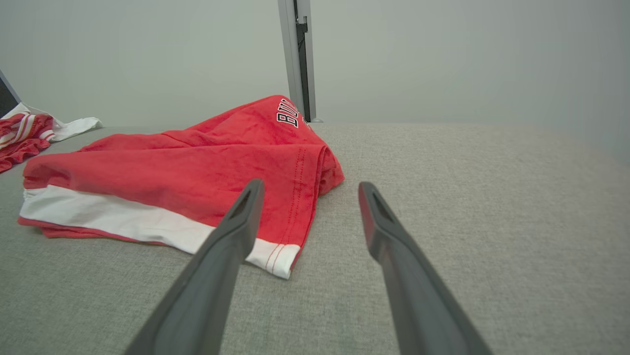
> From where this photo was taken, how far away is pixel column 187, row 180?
206 mm
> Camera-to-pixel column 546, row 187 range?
232 mm
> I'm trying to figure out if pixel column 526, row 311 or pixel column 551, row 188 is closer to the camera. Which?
pixel column 526, row 311
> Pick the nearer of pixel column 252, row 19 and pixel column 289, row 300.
pixel column 289, row 300
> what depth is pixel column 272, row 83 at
672 mm
